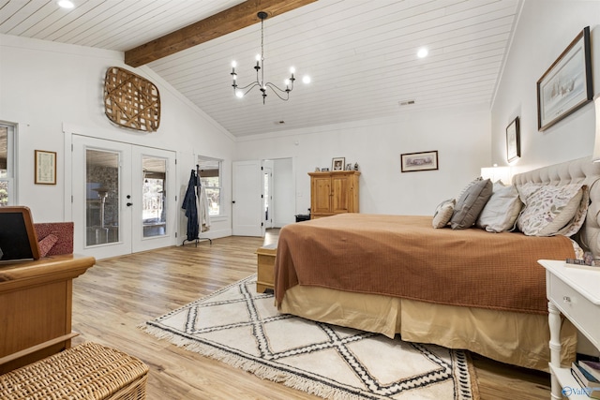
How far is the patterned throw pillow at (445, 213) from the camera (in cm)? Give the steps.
Opposite edges: (451, 198), (439, 228)
Physical size ≈ 24.2 cm
Size in pixels = sqrt((451 - 439)^2 + (228 - 198)^2) = 32 px
Focal length ≈ 270 px
Distance from the camera = focal length * physical size / size in pixels = 270 * 24.2 / 32 = 204.2 cm
